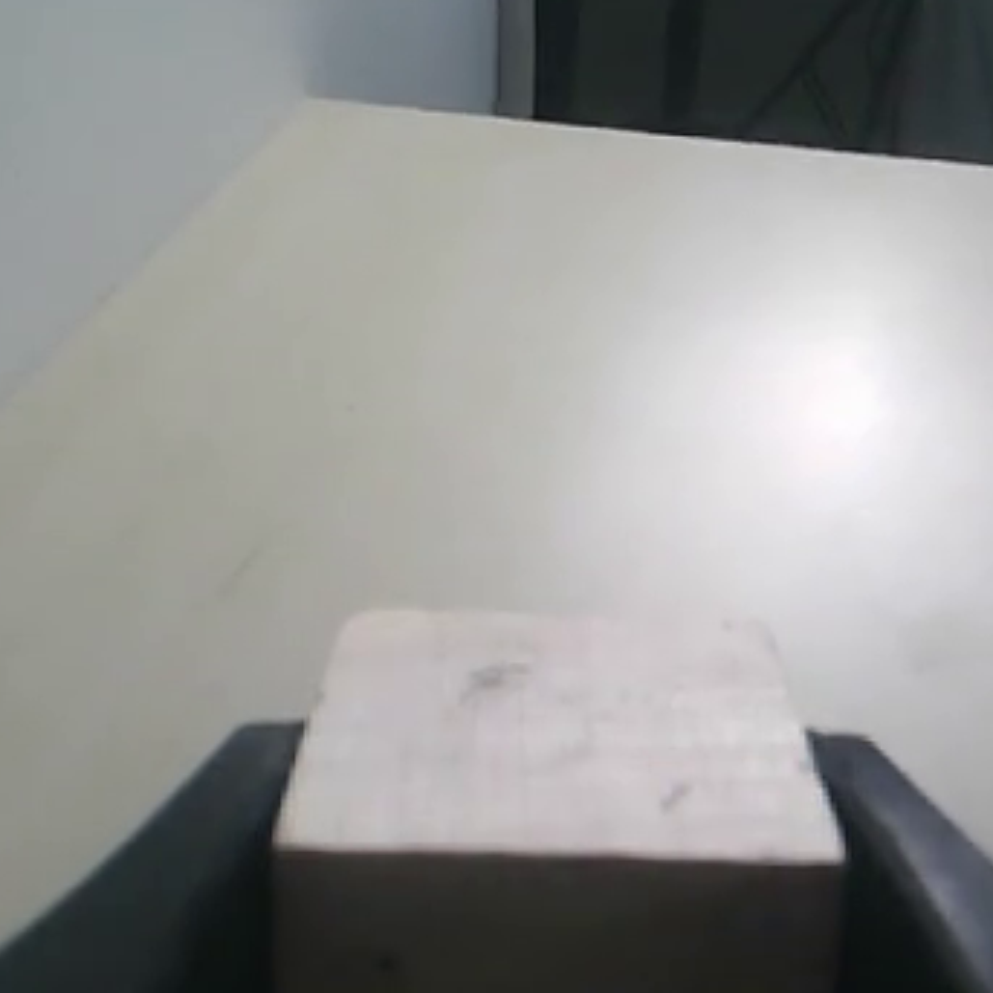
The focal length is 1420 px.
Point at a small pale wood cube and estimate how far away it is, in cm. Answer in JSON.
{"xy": [560, 858], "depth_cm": 9.4}
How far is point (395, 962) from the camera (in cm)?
8.0
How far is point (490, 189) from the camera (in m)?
0.817
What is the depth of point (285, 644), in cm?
49.0
